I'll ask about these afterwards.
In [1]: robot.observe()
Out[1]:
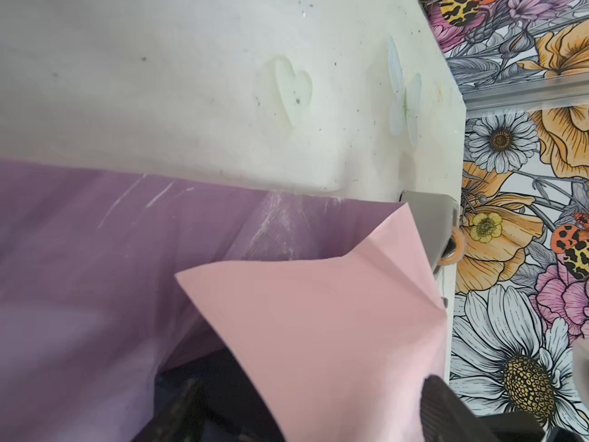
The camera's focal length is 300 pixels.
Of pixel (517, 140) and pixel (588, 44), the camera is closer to pixel (588, 44).
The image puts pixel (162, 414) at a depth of 8 centimetres.
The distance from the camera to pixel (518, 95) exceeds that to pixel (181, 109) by 44 centimetres.
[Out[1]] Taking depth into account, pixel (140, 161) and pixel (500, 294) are 68 centimetres apart.
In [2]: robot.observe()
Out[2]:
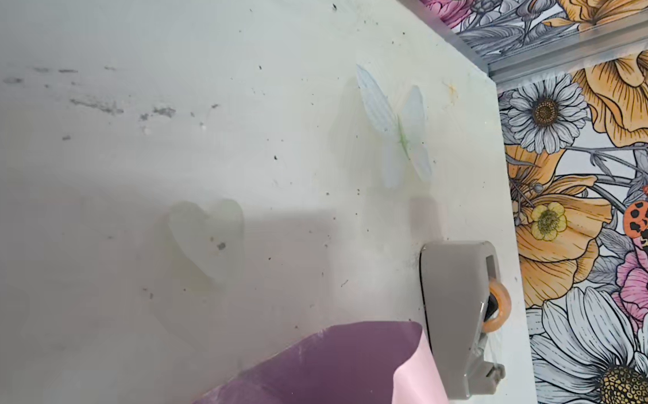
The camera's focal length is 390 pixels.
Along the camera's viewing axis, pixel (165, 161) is 16 centimetres out.
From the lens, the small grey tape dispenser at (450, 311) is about 29 centimetres away.
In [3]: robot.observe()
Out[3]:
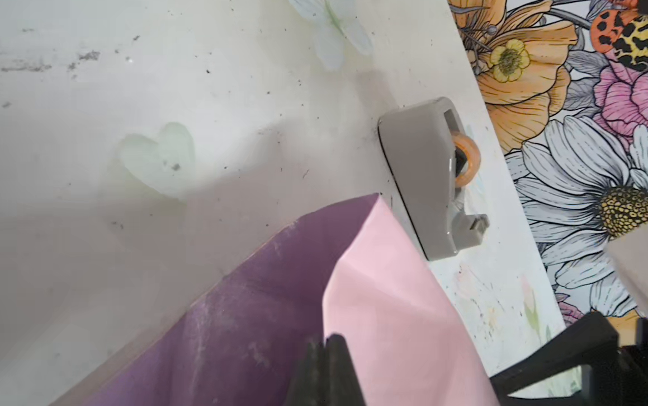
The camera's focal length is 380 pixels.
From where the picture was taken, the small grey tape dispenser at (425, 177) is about 29 centimetres away.
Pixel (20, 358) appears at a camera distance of 12 centimetres.
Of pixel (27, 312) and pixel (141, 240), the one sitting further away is pixel (141, 240).
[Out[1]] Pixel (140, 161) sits 11 centimetres from the camera.
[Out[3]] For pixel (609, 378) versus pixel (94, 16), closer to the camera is pixel (94, 16).
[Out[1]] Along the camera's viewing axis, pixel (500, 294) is 58 centimetres out.
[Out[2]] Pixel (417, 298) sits 29 centimetres from the camera.
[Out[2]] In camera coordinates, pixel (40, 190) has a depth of 13 centimetres.
